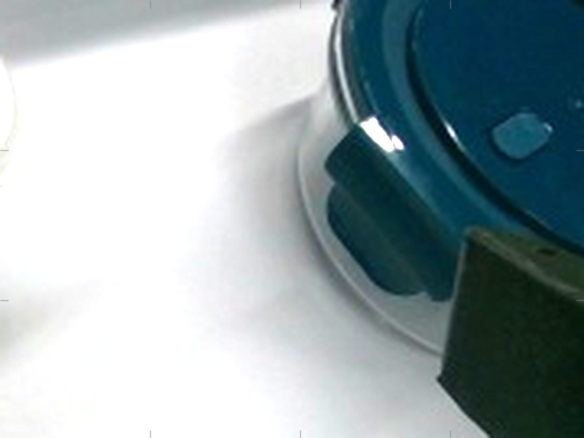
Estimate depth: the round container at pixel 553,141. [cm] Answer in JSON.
{"value_cm": 21.9}
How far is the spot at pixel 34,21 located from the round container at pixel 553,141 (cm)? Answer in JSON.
{"value_cm": 17.6}
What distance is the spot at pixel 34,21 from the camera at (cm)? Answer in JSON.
{"value_cm": 25.1}
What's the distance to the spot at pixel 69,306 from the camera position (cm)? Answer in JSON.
{"value_cm": 19.6}
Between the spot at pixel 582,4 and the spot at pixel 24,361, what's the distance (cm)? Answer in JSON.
{"value_cm": 22.2}
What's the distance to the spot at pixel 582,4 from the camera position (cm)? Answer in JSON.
{"value_cm": 27.1}
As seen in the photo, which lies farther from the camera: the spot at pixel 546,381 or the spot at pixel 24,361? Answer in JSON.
{"value": "spot at pixel 24,361"}
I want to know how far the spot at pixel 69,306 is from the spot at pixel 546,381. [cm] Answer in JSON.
{"value_cm": 14.0}
